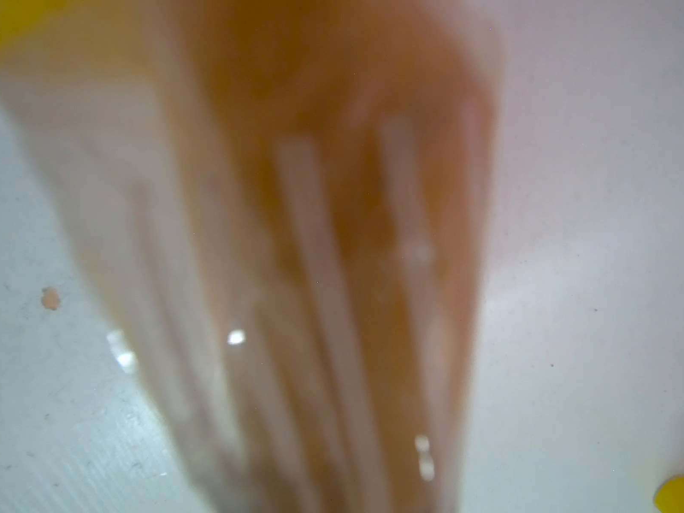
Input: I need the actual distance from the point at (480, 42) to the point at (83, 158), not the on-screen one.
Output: 0.128 m
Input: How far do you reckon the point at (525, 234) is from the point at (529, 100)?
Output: 0.045 m
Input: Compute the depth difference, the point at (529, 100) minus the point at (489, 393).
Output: -0.034 m
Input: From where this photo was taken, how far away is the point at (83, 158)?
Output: 0.086 m
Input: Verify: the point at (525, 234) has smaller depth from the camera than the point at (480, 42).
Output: no
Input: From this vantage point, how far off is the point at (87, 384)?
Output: 0.106 m
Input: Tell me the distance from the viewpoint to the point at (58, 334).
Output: 0.100 m
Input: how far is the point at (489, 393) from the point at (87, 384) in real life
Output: 0.164 m
